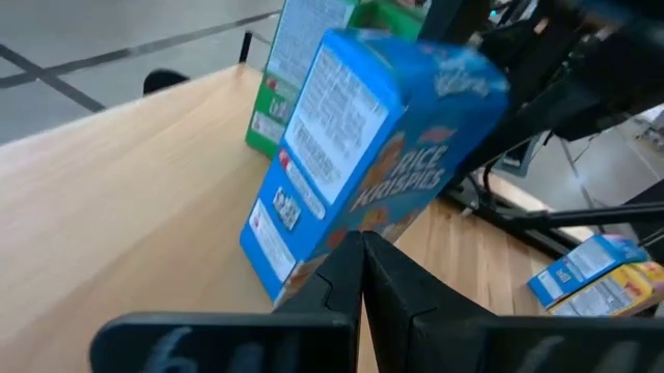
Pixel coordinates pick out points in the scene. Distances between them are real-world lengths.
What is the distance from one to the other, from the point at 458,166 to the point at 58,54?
7.406ft

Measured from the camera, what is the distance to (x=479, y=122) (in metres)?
0.130

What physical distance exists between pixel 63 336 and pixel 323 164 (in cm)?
11.6

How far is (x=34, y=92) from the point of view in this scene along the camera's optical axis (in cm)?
148.0

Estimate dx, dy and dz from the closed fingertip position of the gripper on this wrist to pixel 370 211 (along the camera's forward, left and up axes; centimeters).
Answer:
(3.0, -0.5, 1.0)

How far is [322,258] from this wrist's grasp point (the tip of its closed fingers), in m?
0.043

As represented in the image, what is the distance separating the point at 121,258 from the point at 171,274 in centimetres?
2.3

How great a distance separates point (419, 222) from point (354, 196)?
0.412 meters

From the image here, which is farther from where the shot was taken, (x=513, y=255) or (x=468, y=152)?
(x=513, y=255)

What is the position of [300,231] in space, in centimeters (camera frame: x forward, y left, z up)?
(14.2, 1.4, -1.8)

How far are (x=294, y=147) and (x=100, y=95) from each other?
1.922 meters

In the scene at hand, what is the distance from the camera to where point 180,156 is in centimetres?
21.1

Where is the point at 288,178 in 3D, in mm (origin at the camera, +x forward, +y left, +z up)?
(141, 19, 4)

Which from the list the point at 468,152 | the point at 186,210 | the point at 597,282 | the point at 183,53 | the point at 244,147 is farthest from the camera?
the point at 183,53

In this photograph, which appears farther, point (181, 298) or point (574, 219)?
point (574, 219)

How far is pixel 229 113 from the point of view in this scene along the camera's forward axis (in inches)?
10.39

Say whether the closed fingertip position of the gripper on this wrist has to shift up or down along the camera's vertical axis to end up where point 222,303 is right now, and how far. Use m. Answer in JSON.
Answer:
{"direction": "down", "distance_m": 0.034}

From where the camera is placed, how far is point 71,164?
0.583 ft

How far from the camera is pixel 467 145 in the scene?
0.462ft

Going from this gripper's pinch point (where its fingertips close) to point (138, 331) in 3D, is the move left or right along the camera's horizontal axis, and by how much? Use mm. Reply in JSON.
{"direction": "left", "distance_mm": 31}

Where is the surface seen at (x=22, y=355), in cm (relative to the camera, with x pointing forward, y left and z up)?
(11.6, 10.9, -5.8)

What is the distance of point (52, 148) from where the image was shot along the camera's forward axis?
0.180 m

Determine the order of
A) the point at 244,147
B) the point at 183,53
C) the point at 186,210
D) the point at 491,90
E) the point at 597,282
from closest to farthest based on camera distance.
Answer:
1. the point at 491,90
2. the point at 186,210
3. the point at 244,147
4. the point at 597,282
5. the point at 183,53

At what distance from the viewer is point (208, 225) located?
18.3 centimetres

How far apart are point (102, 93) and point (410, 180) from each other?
77.53 inches

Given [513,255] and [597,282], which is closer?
[597,282]

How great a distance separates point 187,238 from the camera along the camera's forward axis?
0.567ft
